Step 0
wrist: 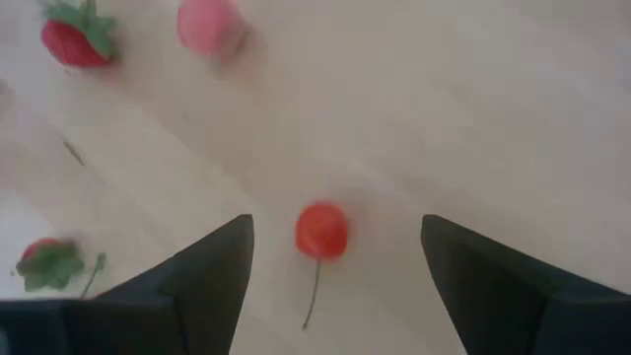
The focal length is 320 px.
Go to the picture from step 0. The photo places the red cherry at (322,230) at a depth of 0.14 meters.
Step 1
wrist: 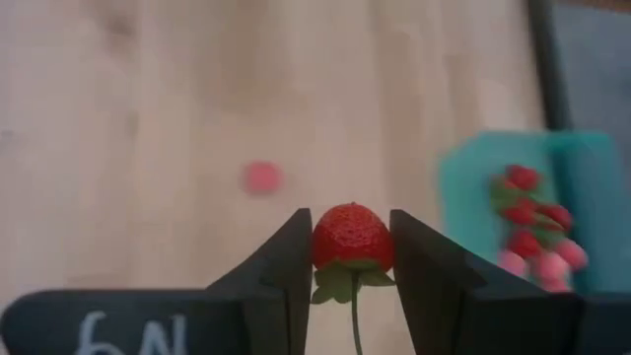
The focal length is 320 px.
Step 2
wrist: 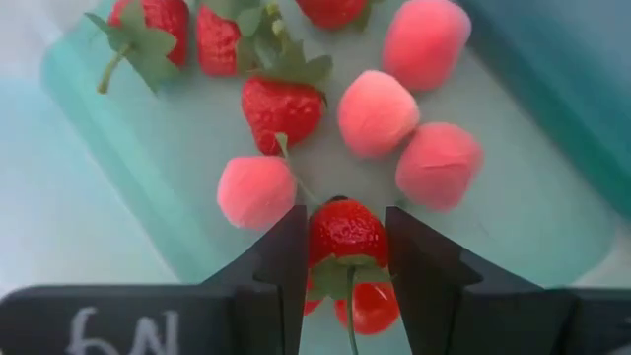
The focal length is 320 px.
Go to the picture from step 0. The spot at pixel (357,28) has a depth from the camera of 0.16 meters.
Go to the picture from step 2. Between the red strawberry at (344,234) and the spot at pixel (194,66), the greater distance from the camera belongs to the spot at pixel (194,66).
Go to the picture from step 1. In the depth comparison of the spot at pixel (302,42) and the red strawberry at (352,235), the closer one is the red strawberry at (352,235).
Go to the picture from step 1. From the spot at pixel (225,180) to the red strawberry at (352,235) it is 0.22 meters.
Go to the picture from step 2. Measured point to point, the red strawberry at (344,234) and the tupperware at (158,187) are 0.11 meters apart.
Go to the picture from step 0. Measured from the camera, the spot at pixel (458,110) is 0.14 meters away.
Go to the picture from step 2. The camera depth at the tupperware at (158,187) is 0.16 meters.
